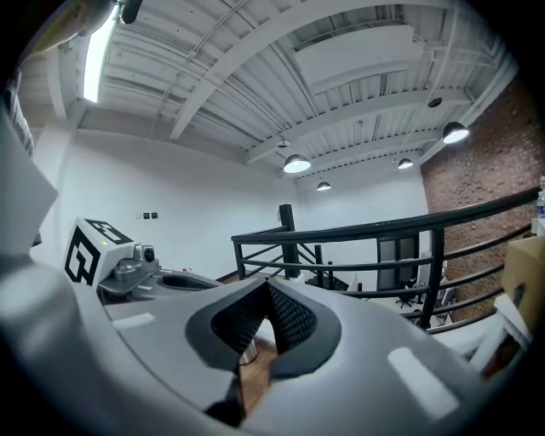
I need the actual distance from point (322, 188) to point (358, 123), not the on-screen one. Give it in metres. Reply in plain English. Looks like 2.47 m.
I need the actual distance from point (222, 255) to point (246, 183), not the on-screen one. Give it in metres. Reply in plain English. Looks like 1.86 m.
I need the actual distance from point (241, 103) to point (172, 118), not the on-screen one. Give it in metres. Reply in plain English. Looks like 1.24 m.
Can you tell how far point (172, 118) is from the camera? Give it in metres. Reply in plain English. 1.60 m, roughly.
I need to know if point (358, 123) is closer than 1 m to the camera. no
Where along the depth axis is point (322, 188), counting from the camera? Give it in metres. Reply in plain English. That's 4.44 m.
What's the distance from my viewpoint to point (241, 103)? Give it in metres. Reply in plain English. Around 1.71 m.
